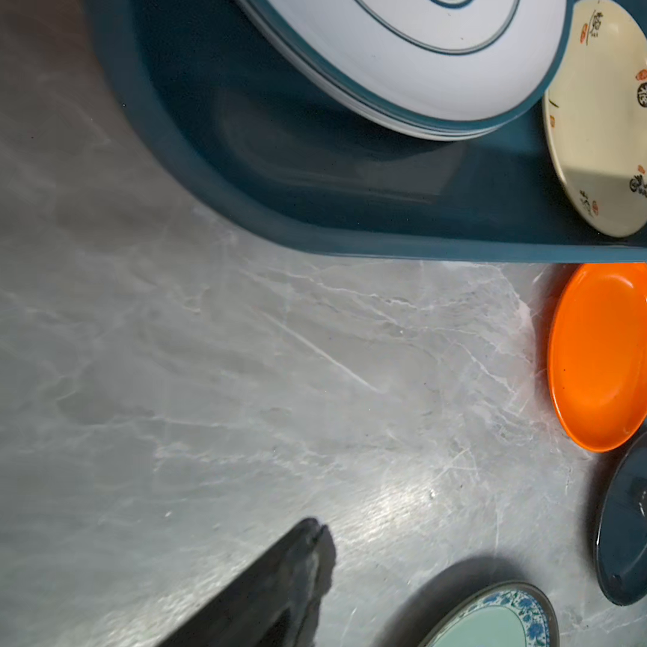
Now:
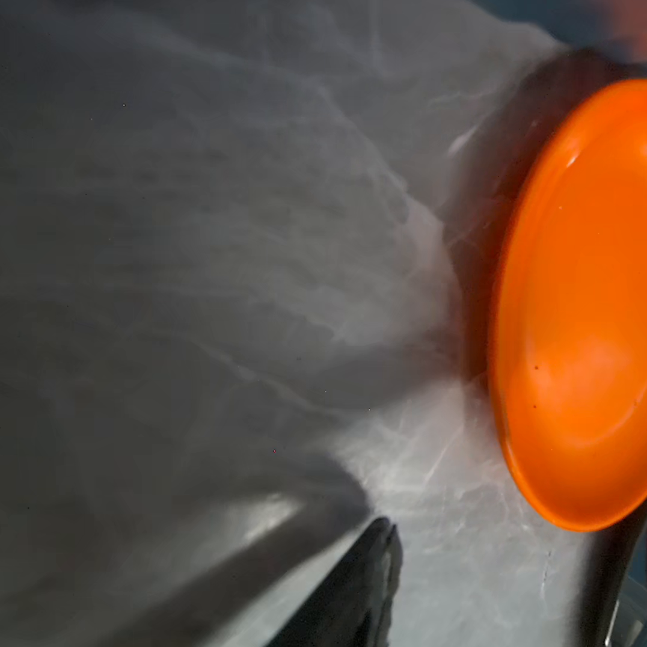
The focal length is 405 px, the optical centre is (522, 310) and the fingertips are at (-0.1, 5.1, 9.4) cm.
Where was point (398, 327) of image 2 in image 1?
[514, 348]
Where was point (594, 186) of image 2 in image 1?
[591, 292]
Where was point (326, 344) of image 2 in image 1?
[493, 352]
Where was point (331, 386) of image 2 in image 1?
[493, 367]
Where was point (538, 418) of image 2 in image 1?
[566, 392]
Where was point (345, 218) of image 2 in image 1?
[501, 308]
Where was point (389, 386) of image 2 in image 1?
[509, 369]
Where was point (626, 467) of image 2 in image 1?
[609, 425]
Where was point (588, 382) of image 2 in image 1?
[589, 379]
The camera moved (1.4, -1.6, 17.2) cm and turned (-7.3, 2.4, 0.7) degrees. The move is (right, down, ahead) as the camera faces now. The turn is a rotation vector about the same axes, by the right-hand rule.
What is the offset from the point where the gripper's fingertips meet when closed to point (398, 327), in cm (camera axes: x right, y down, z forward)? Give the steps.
Same point in image 1: (514, 348)
Lens distortion: small
Corrected for the turn = (514, 348) rotated by (7.3, -2.4, -0.7) degrees = (497, 296)
Disparity in x = 497 - 398 = 99 px
Pixels from centre = 497 - 522 = -25 px
Depth = (focal length * move right - pixels from centre * move ahead) / disparity = (405 * 1.4 - (-25) * 17.2) / 99 = (567 - (-430)) / 99 = 997 / 99 = 10.1 cm
Right of the camera = (x - centre x) * depth / focal length = (398 - 522) * 10.1 / 405 = -3.1 cm
Down from the camera = (y - centre y) * depth / focal length = (327 - 310) * 10.1 / 405 = 0.4 cm
From the fingertips = (right, down, depth) - fingertips = (-3.1, 0.4, 10.1) - (-0.1, 5.1, 9.4) = (-3.0, -4.7, 0.7) cm
Would the fingertips close on that exact spot? no
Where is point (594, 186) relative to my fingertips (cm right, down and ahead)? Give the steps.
Same point in image 1: (591, 292)
Lens distortion: small, but non-square pixels can throw off triangulation
Estimated depth ≈ 13.9 cm
Right of the camera ≈ 2.5 cm
Down from the camera ≈ -4.0 cm
From the fingertips = (right, down, depth) - fingertips = (2.5, -4.0, 13.9) - (-0.1, 5.1, 9.4) = (2.6, -9.1, 4.5) cm
Would the fingertips close on that exact spot? no
